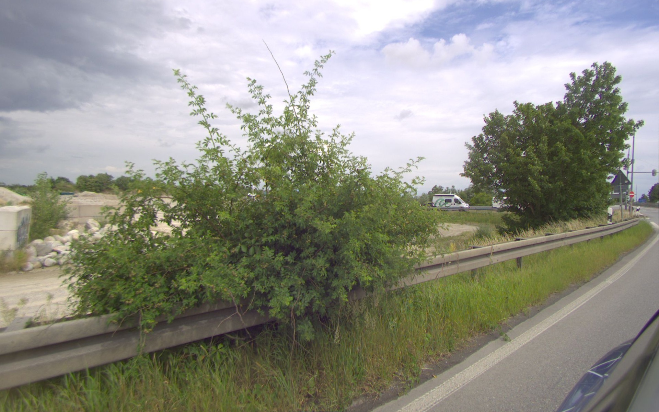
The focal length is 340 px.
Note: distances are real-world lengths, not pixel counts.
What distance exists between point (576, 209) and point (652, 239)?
733 cm

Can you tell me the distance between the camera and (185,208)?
2.76 m

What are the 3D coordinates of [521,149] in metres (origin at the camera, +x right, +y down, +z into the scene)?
(12.68, -3.26, 21.96)

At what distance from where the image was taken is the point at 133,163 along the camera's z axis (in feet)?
8.23

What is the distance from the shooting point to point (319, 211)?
280cm

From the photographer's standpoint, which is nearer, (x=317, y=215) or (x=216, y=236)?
(x=317, y=215)

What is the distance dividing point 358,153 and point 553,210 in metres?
21.8

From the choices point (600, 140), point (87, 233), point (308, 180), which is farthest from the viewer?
point (600, 140)

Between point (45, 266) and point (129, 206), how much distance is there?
1672 centimetres

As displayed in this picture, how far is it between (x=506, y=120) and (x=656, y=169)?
2066 inches

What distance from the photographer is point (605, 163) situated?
20693mm

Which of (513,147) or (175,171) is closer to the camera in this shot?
(175,171)

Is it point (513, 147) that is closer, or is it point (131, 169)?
point (131, 169)

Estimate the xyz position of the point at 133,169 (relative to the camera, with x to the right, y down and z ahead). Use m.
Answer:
(-1.32, -0.21, 2.35)

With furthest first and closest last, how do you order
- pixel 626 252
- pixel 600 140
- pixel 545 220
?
pixel 545 220 → pixel 600 140 → pixel 626 252

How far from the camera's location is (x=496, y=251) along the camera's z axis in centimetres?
579

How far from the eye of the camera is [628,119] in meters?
17.2

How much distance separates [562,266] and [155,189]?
732cm

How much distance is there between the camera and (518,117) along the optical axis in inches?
764

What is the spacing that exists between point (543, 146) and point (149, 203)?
20912 millimetres

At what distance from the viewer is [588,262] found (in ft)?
23.2

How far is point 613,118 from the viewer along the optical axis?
17.7 m

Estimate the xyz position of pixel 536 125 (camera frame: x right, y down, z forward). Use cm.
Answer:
(1260, -436, 2029)
